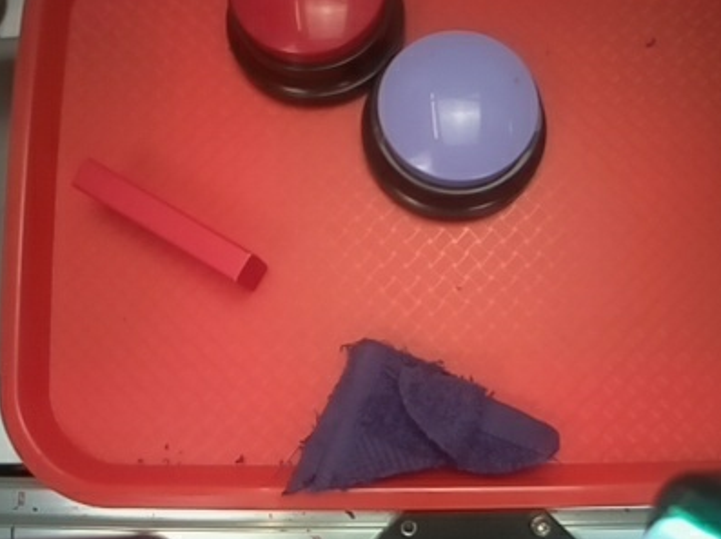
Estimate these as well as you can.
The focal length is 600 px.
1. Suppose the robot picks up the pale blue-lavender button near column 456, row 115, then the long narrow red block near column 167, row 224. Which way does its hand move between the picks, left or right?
Left
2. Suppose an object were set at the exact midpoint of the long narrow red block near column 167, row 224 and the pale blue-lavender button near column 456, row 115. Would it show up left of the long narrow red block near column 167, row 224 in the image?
No
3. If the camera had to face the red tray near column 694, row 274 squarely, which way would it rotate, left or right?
Right
